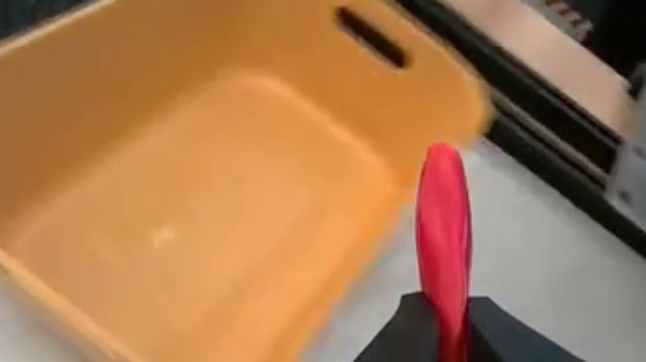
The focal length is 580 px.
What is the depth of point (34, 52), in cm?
19.3
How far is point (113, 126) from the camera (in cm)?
25.4
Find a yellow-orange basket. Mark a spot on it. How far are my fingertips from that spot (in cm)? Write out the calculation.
Where the fingertips would meet: at (446, 333), depth ≈ 11.0 cm
Yellow-orange basket: at (83, 117), depth ≈ 23.3 cm
Forward = object depth − fingertip depth = 23.3 − 11.0 = 12.3 cm
Right of the fingertips ≈ -13.4 cm
Down from the fingertips ≈ -6.5 cm
Total distance = √(forward² + right² + down²) = √(12.3² + (-13.4)² + (-6.5)²) = 19.3 cm
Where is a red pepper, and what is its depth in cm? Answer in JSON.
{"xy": [444, 269], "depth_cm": 9.7}
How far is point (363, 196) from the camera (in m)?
0.304
